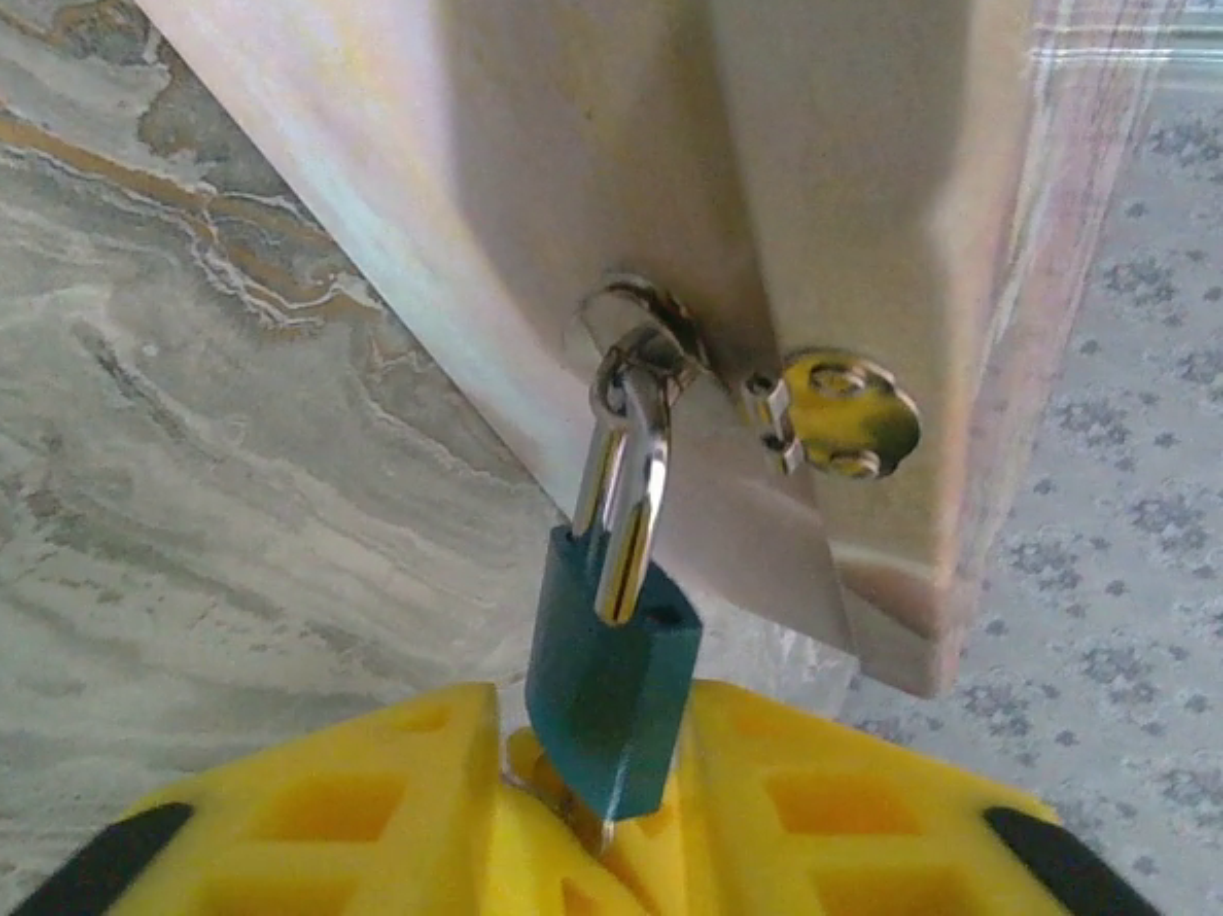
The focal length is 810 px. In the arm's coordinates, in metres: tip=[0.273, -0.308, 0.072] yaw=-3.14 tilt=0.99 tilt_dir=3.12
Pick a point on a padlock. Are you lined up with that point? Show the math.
Padlock: at (616, 639)
Going straight down, the gripper lands at: (268, 561)
Error right in the picture ≈ 0.000 m
Error up in the picture ≈ 0.015 m, after correcting for the viewing angle (in raw pixels, the point is below the landing spot)
Picture right, in the arm's axes = (cos(yaw), sin(yaw)) = (cos(-3.14), sin(-3.14)) = (-1.000, -0.002)
Picture up, in the arm's axes = (-sin(yaw), cos(yaw)) = (0.002, -1.000)
Move = error right × picture right + error up × picture up = 0.000 × (-1.000, -0.002) + 0.015 × (0.002, -1.000) = (0.000, -0.015) m
Goal = tip + move = (0.273, -0.308) + (0.000, -0.015) = (0.273, -0.323) m
Length of the move = √(0.000² + (-0.015)²) = 0.015 m
Lined up (within 0.02 m)? 0.015 < 0.02, so yes
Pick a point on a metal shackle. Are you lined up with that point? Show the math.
Metal shackle: at (626, 472)
Going straight down, the gripper lands at: (268, 561)
Error right in the picture ≈ 0.002 m
Error up in the picture ≈ 0.034 m
Picture right, in the arm's axes = (cos(yaw), sin(yaw)) = (cos(-3.14), sin(-3.14)) = (-1.000, -0.002)
Picture up, in the arm's axes = (-sin(yaw), cos(yaw)) = (0.002, -1.000)
Move = error right × picture right + error up × picture up = 0.002 × (-1.000, -0.002) + 0.034 × (0.002, -1.000) = (-0.002, -0.034) m
Goal = tip + move = (0.273, -0.308) + (-0.002, -0.034) = (0.271, -0.342) m
Length of the move = √((-0.002)² + (-0.034)²) = 0.034 m
Lined up (within 0.02 m)? 0.034 ≥ 0.02, so no
